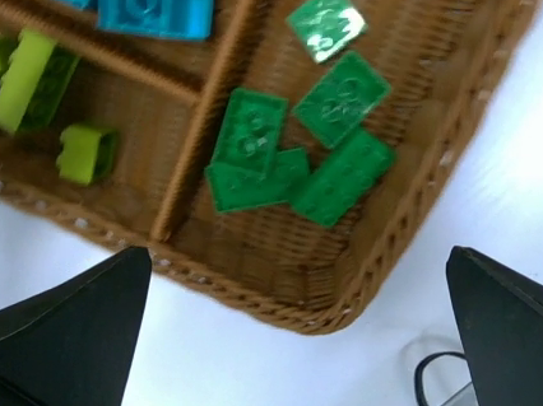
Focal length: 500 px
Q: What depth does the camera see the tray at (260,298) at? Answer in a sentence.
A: It's roughly 294 millimetres from the lens.
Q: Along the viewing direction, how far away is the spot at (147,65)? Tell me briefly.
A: Roughly 282 millimetres.
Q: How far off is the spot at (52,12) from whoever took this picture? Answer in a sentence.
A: The spot at (52,12) sits about 298 millimetres away.
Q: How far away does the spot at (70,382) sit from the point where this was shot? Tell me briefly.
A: 103 millimetres.
